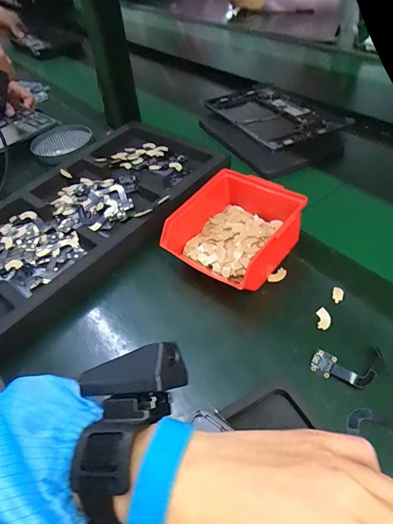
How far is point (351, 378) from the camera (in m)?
0.325
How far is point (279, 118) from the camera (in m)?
0.665
